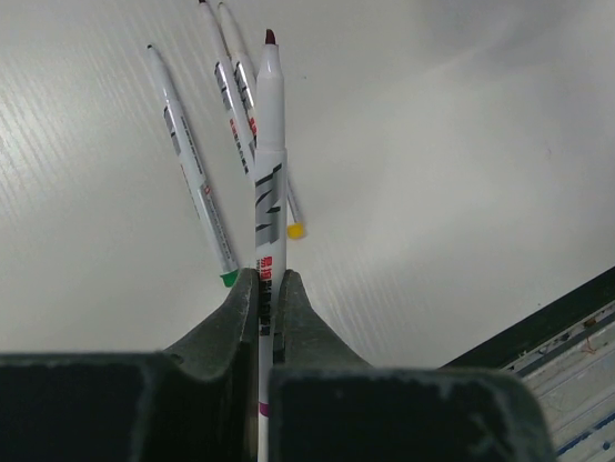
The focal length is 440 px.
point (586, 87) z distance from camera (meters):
0.29
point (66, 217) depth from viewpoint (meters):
0.21
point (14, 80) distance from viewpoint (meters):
0.20
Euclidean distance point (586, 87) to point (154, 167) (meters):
0.28
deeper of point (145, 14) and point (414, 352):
point (414, 352)
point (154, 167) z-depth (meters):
0.22
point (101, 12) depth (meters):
0.21
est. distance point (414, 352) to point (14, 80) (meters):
0.26
